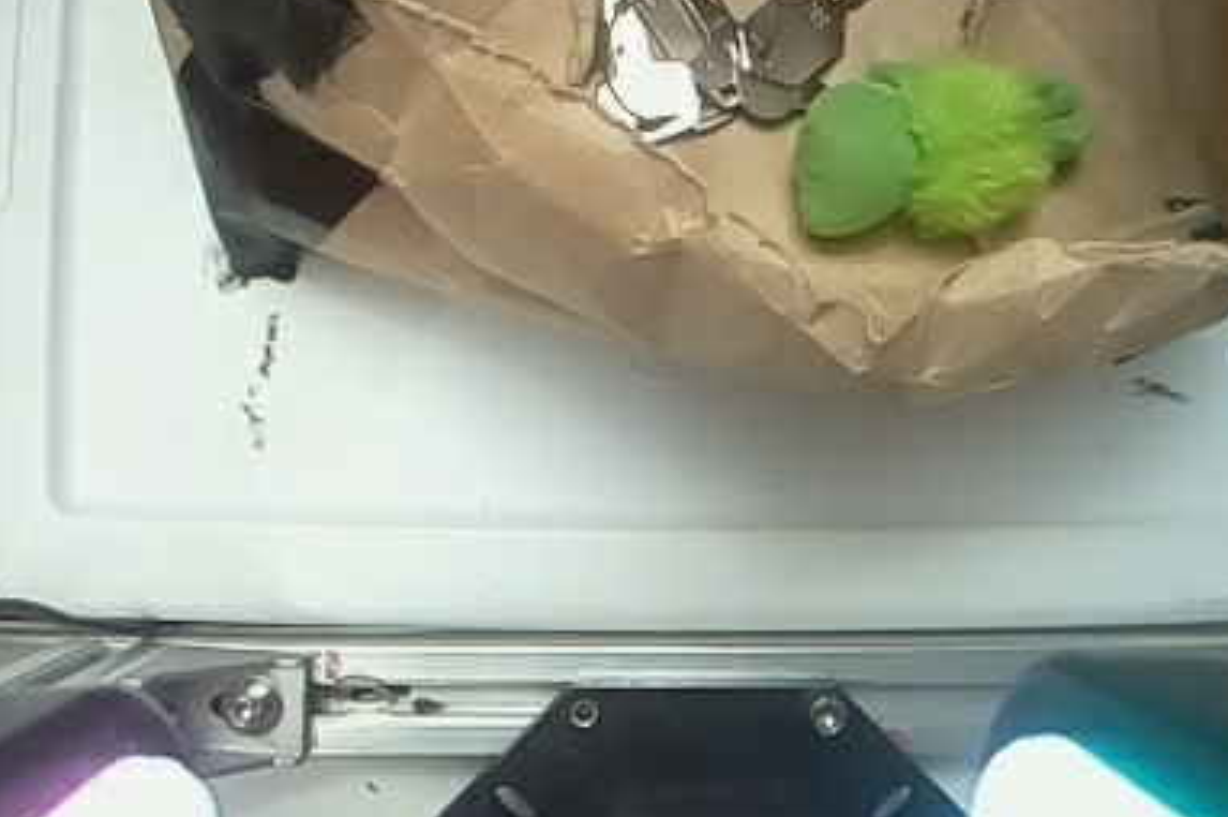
How about the fuzzy bright green toy at (x=949, y=143), does it exceed 0.1 m across? Yes or no? No.
What does the fuzzy bright green toy at (x=949, y=143) measure lengthwise? In m, please. Leave out the unit. 0.073
Guess how far the fuzzy bright green toy at (x=949, y=143) is from the lens. In m, please. Leave out the unit. 0.248
